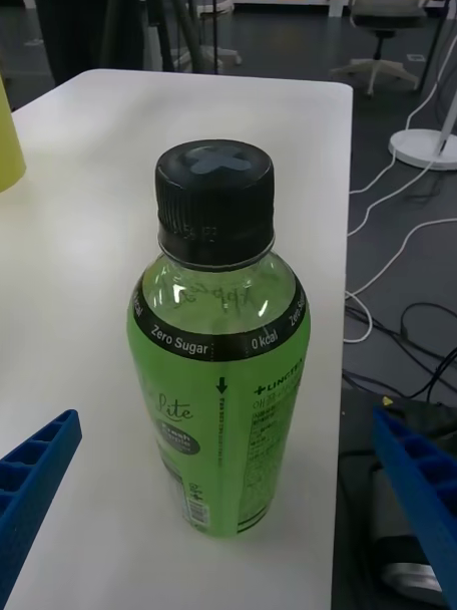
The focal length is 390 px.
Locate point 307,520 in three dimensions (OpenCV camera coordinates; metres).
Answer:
(0.047, 0.127, 0.231)

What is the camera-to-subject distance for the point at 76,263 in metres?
0.403

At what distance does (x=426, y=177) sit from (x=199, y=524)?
229.5 centimetres

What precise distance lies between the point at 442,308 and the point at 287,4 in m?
5.426

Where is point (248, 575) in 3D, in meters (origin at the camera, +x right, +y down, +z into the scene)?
(0.011, 0.147, 0.211)

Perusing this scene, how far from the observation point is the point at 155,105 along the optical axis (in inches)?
28.82

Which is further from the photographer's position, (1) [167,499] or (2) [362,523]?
(2) [362,523]

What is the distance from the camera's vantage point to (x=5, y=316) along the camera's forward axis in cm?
35.0

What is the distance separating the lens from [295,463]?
0.840ft

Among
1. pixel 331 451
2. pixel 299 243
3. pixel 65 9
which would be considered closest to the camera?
pixel 331 451

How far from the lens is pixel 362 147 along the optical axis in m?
2.367

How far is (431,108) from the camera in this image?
2801 millimetres

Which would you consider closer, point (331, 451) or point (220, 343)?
point (220, 343)

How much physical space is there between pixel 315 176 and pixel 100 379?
39.4 cm

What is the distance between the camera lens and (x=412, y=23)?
8.678 feet

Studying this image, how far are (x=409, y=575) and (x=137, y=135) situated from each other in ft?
2.509

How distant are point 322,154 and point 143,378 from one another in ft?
1.785

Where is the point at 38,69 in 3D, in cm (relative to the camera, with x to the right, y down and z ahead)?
(-158.3, -196.1, 326.1)

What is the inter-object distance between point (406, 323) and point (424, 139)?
1.488 meters

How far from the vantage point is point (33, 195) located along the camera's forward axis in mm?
501

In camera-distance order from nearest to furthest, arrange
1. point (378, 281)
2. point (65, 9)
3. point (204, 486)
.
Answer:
1. point (204, 486)
2. point (378, 281)
3. point (65, 9)

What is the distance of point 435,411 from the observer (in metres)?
0.873

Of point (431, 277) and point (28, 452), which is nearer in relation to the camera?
point (28, 452)
